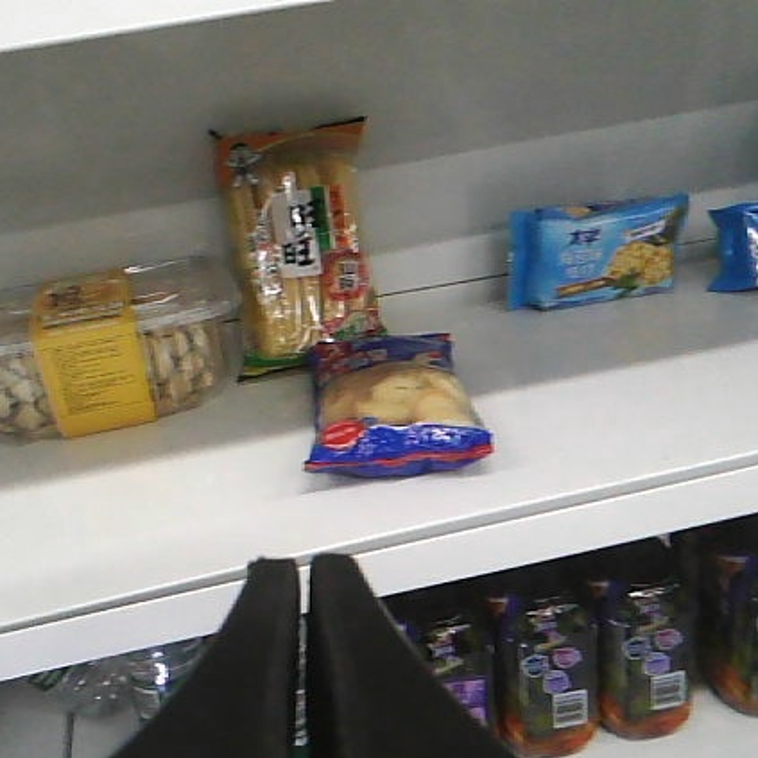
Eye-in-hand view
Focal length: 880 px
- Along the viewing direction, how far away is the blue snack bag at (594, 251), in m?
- 0.767 metres from the camera.
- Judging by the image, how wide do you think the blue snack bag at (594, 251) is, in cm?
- Looks like 8.5 centimetres.
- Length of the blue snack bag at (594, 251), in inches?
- Estimated 5.7 inches.
